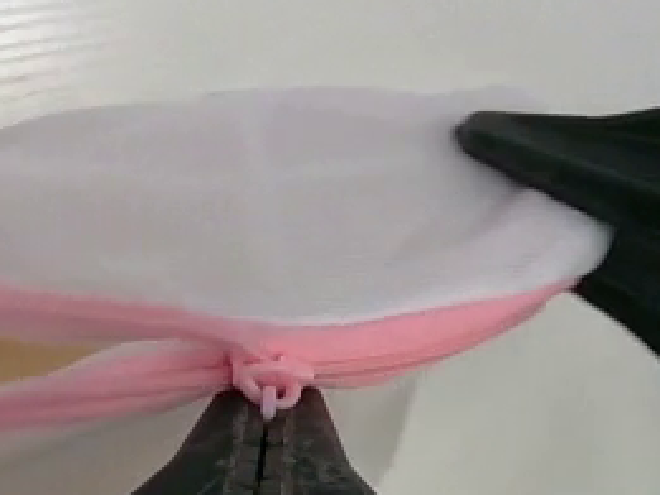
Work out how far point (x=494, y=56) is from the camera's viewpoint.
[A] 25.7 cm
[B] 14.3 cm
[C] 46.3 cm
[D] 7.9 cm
C
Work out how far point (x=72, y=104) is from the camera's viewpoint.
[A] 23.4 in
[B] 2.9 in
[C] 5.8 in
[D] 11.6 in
D
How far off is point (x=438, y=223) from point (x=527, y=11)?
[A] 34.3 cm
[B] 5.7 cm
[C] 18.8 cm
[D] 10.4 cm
A
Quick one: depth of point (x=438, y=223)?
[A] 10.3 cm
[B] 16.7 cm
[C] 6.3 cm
B
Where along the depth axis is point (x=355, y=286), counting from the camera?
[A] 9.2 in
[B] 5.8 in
B
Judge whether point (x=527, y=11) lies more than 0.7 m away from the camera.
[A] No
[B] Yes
A
